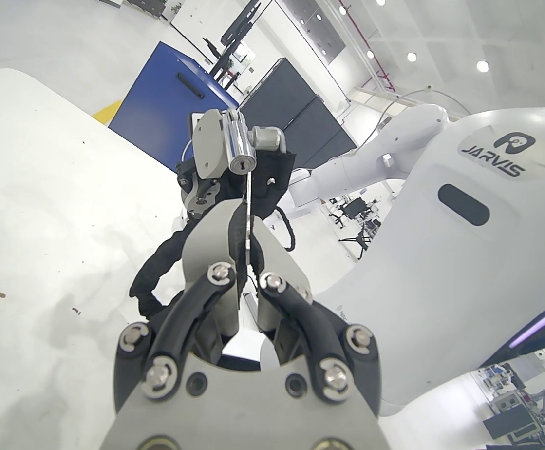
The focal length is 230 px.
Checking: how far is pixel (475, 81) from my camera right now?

4.16 metres

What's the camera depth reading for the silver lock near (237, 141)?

0.15 metres

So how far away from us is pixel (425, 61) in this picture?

4.70 metres

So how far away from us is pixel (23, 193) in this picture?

0.30 metres

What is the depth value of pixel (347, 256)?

5.15 metres

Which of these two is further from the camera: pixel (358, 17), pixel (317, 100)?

pixel (358, 17)

